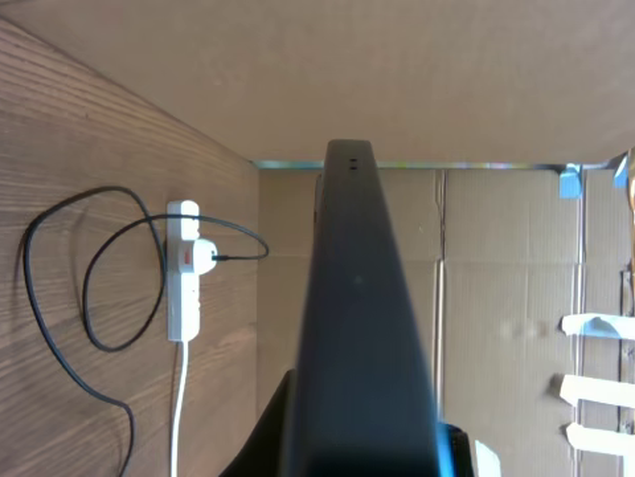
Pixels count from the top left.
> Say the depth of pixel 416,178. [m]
1.002 m
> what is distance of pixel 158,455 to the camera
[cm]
59.9 cm
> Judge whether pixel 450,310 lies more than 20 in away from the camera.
yes
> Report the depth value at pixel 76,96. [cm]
43.9 cm
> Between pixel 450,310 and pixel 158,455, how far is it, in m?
0.670 m
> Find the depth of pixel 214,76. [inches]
19.0 in
